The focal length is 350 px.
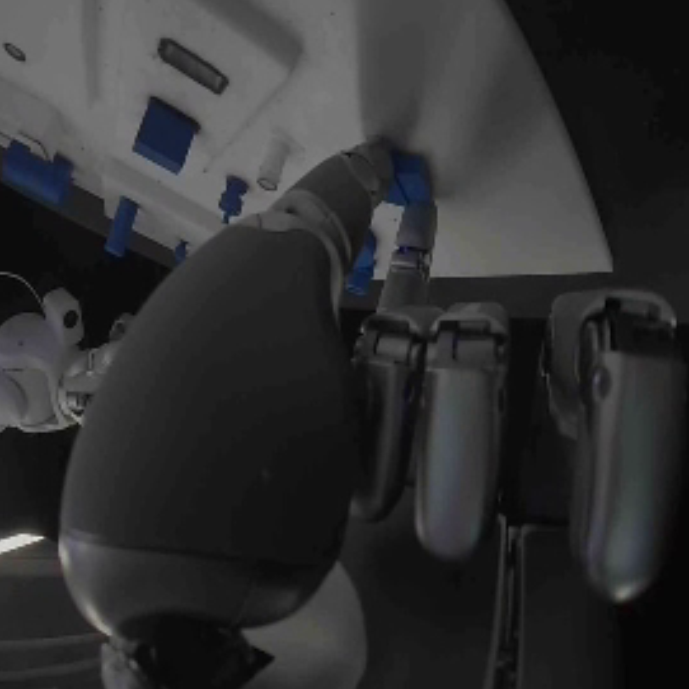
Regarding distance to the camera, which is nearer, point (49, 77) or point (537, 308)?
point (49, 77)

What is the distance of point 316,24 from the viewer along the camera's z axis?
0.246 ft

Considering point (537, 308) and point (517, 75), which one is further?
point (537, 308)

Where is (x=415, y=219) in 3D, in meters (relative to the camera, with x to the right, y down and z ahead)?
(0.031, -0.042, 0.141)

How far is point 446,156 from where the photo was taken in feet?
0.374

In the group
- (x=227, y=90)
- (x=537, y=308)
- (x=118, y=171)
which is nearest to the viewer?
(x=227, y=90)

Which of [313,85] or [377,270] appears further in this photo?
[377,270]

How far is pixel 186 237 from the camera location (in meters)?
0.280

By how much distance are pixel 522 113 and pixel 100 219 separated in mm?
554

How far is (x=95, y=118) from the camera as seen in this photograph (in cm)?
14.5

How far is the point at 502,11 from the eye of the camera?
60 mm

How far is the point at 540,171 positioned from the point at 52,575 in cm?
353.7

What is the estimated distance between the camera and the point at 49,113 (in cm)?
13.8

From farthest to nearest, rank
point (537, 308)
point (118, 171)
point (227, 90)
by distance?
point (537, 308) > point (118, 171) > point (227, 90)

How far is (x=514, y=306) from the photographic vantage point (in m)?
0.257

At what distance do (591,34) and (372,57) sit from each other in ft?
0.196

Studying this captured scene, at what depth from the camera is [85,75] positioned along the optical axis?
9.8 centimetres

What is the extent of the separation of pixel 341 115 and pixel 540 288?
168 mm

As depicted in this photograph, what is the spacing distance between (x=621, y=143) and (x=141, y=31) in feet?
0.511

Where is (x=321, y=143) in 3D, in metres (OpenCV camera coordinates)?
(-0.009, -0.064, 0.127)

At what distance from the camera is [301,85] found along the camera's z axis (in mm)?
99

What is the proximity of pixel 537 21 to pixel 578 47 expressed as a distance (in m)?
0.013

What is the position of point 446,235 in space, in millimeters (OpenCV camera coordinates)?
(53, -44, 169)
